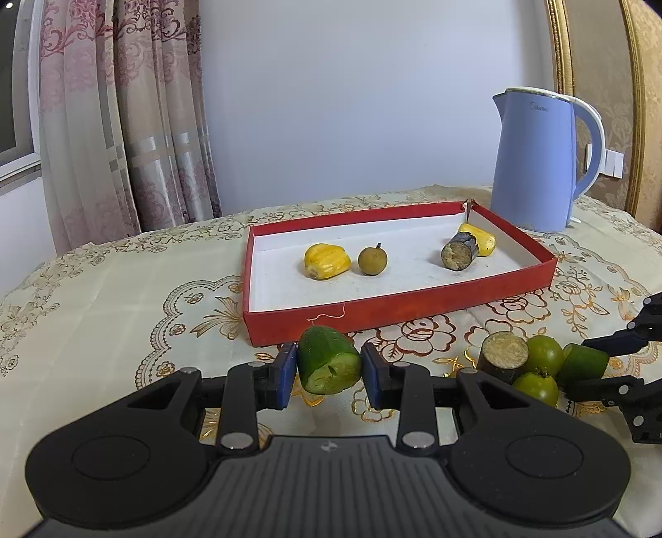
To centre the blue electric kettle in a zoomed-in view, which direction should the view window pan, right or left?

Right

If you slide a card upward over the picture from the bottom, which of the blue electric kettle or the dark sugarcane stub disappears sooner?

The dark sugarcane stub

